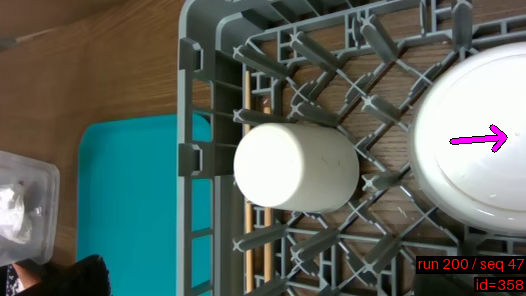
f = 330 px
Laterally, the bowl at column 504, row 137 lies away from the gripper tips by 5.0 in right.
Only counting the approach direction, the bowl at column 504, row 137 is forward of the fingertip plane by 3.4 in.
